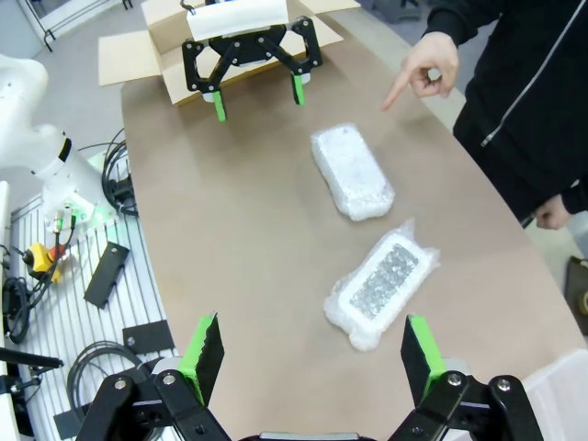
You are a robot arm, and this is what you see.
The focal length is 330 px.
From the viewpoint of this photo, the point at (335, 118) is 614 mm away.
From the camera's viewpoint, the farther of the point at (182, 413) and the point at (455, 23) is the point at (455, 23).
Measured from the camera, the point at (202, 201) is 556 mm away.
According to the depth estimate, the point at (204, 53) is 579 mm from the camera.
